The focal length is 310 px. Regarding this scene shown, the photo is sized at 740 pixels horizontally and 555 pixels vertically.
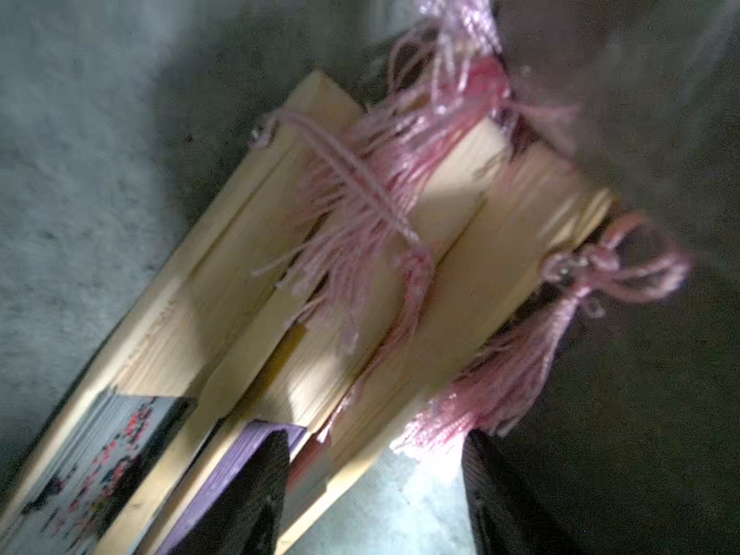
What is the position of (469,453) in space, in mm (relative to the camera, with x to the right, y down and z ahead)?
(29, 47, 90)

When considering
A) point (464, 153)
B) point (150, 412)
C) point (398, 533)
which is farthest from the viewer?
point (398, 533)

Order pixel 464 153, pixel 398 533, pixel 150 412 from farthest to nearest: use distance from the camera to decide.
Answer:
1. pixel 398 533
2. pixel 150 412
3. pixel 464 153

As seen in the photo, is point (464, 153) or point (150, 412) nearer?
point (464, 153)

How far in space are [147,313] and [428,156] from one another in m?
0.08

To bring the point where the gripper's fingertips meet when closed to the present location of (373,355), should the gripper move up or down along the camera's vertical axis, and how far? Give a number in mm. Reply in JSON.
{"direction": "up", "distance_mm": 28}

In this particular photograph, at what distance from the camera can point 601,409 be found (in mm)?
88

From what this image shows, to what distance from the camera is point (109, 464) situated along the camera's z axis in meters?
0.10

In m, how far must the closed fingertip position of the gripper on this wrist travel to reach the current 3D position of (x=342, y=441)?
0.01

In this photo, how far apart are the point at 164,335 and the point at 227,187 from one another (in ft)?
0.14

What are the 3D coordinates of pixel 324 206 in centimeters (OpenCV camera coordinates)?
(-1.2, -1.7, 8.0)

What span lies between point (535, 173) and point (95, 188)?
0.12 metres

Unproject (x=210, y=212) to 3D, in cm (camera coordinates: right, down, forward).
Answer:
(-4.0, -1.5, 7.9)

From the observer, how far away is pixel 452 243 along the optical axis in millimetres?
87

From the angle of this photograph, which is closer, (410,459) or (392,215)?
(392,215)

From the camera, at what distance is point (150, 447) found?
105 mm

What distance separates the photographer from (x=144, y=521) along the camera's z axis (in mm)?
113

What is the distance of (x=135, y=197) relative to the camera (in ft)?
0.29

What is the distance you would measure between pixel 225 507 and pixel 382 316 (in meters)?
0.05

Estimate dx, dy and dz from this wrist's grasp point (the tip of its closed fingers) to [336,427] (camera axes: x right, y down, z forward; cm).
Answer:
(-1.3, -0.6, 0.3)

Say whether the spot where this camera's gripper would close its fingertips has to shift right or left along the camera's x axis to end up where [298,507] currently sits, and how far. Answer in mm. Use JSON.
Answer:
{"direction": "left", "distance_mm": 26}

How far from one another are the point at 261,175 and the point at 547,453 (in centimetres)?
11.4

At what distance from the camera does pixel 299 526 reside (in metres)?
0.10

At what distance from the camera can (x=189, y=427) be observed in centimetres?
9.9

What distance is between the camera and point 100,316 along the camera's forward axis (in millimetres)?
99

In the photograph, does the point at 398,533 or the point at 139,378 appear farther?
the point at 398,533
